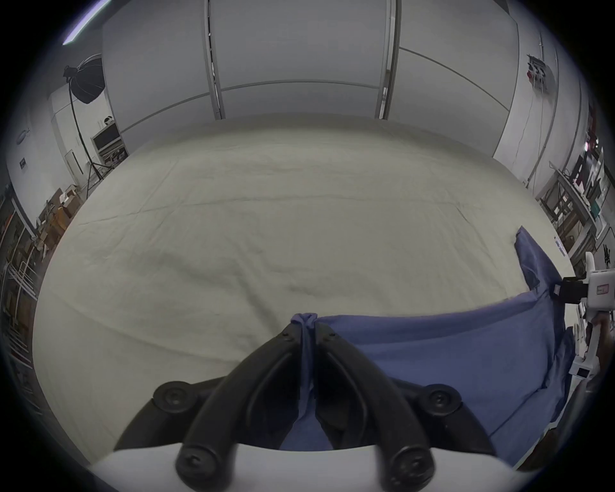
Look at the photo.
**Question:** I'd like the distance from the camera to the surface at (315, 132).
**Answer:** The range from the camera to the surface at (315, 132) is 16.5 in.

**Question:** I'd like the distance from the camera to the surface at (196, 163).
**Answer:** The range from the camera to the surface at (196, 163) is 12.8 in.

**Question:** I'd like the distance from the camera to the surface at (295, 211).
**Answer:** The range from the camera to the surface at (295, 211) is 9.0 in.

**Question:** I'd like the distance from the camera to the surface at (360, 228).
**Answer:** The range from the camera to the surface at (360, 228) is 8.4 in.

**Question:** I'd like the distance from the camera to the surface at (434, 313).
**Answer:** The range from the camera to the surface at (434, 313) is 5.9 in.

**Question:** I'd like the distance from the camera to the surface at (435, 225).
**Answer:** The range from the camera to the surface at (435, 225) is 8.7 in.

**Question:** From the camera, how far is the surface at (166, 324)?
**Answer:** The surface at (166, 324) lies at roughly 5.4 in from the camera.

